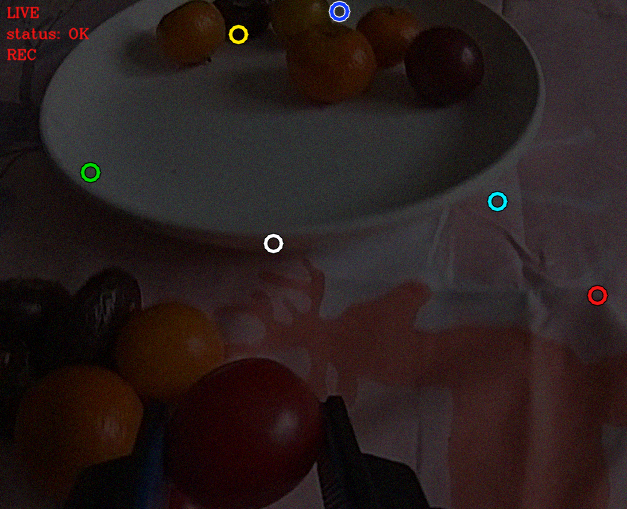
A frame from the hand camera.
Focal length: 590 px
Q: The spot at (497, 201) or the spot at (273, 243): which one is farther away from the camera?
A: spot at (497, 201)
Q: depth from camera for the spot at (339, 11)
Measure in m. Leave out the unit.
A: 0.362
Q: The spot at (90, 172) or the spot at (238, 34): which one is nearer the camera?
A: spot at (90, 172)
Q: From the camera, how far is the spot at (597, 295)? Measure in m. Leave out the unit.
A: 0.213
